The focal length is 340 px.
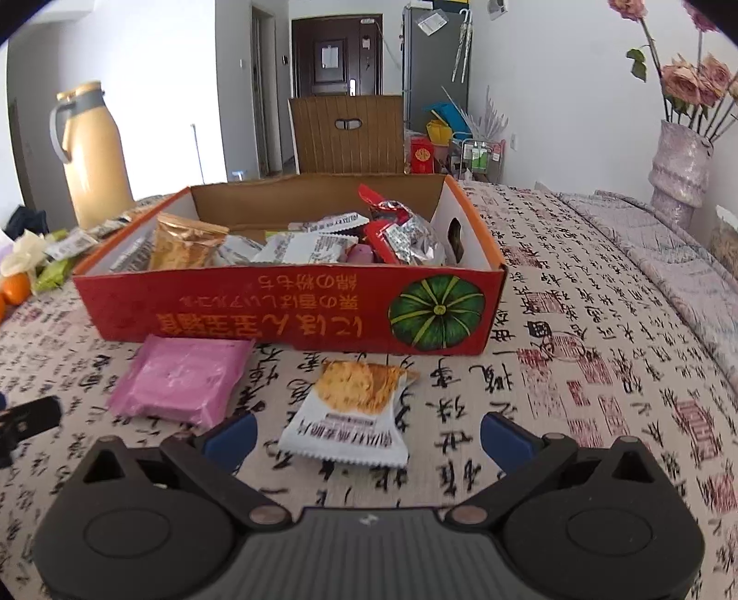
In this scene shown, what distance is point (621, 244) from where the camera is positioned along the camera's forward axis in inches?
15.27

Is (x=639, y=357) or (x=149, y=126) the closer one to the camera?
(x=639, y=357)

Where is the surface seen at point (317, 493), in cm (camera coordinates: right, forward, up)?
(-2.6, 15.6, -7.9)

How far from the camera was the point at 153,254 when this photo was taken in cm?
21.2

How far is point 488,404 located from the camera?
0.651ft

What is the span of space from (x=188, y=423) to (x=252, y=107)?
11.495 ft

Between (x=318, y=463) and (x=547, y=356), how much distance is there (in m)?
0.177

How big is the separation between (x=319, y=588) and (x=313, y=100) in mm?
1227

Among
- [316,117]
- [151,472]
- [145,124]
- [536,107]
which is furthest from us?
[145,124]

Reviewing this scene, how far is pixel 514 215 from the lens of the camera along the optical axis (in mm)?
464

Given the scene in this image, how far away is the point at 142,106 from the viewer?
74.42 inches

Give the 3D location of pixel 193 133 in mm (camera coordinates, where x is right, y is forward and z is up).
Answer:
(-1404, 2119, 1589)

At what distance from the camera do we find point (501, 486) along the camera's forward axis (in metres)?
0.064

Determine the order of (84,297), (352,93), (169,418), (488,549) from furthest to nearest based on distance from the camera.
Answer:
(352,93) → (84,297) → (169,418) → (488,549)

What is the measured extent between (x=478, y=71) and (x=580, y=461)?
2.825m

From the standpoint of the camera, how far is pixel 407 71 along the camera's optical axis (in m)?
2.217

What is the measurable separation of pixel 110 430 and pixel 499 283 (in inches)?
10.41

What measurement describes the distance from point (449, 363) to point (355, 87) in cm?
469.5

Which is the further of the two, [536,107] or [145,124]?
[145,124]

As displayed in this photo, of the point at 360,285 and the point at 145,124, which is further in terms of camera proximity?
the point at 145,124

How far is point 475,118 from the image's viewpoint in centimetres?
217.0

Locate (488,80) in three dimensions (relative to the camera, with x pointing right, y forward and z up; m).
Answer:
(0.799, 1.752, 1.708)

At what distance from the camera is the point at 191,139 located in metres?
2.153
